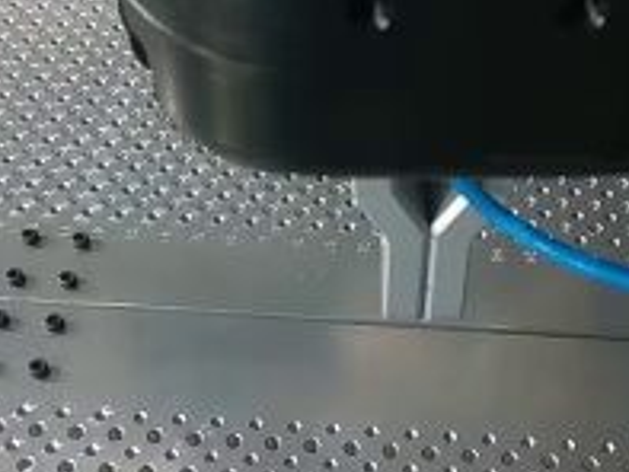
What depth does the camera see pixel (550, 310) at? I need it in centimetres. 54.4 centimetres
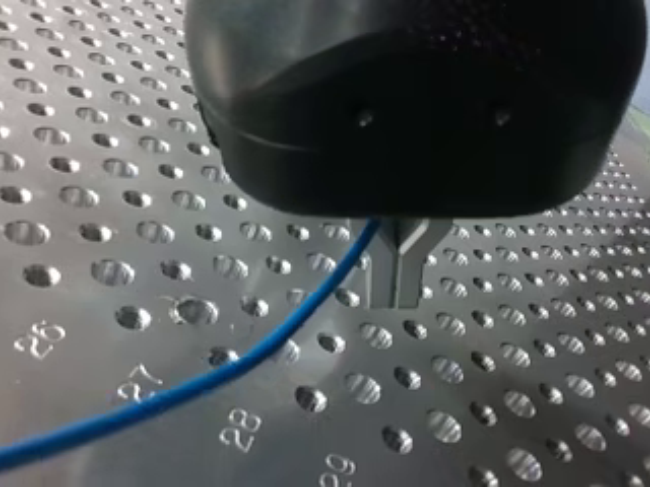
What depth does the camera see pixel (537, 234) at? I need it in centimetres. 24.9 centimetres
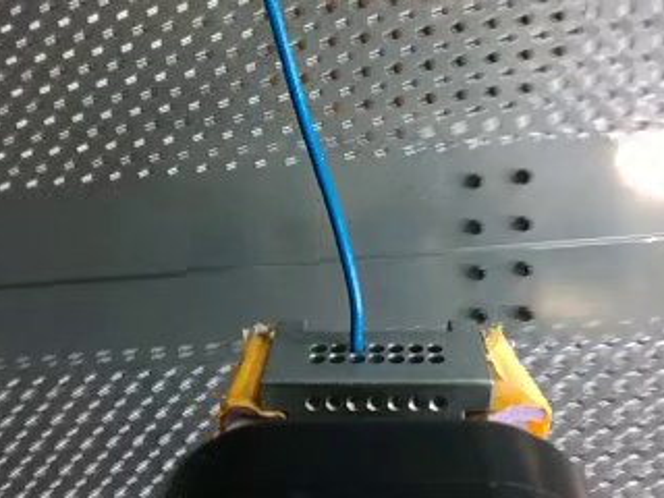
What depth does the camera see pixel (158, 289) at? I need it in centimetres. 44.1 centimetres
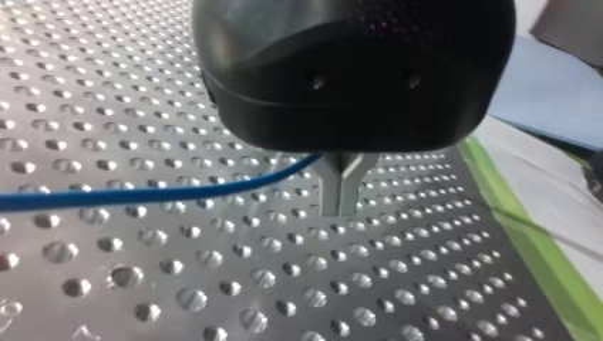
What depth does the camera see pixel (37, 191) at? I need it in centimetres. 14.2 centimetres
